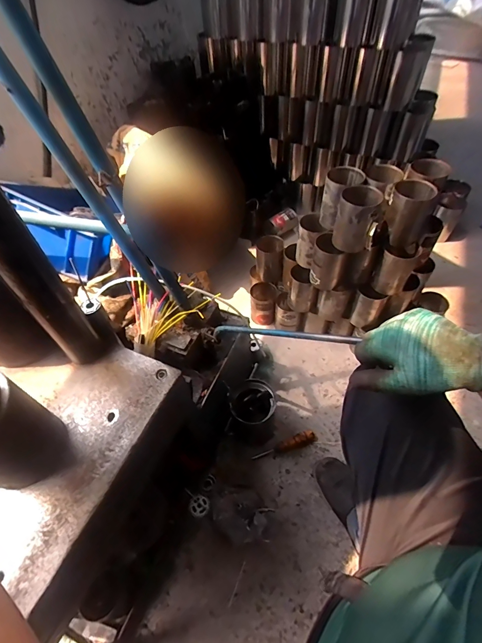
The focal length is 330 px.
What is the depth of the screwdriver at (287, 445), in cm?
90.9
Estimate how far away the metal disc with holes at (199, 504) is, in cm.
83.1
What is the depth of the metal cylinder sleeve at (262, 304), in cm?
116.3
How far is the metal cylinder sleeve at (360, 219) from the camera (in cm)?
79.4
